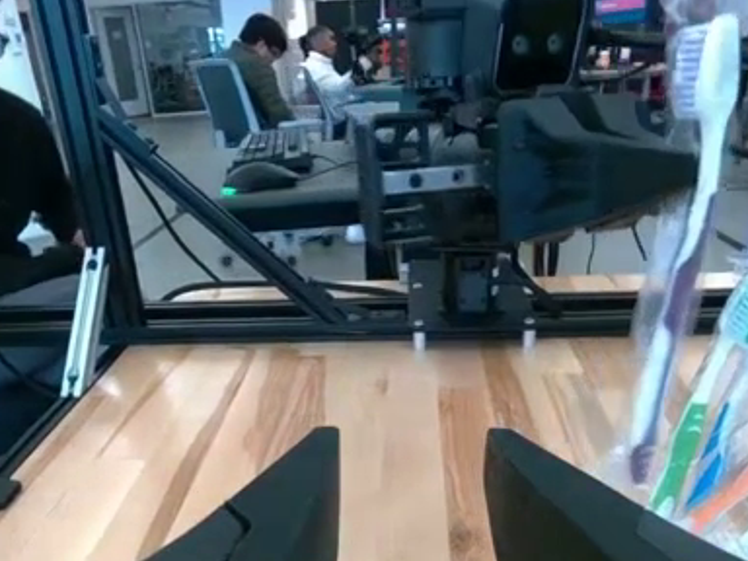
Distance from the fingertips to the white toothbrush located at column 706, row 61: 172 mm.
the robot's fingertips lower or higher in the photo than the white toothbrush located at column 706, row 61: Lower.
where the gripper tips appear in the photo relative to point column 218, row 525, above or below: Above.
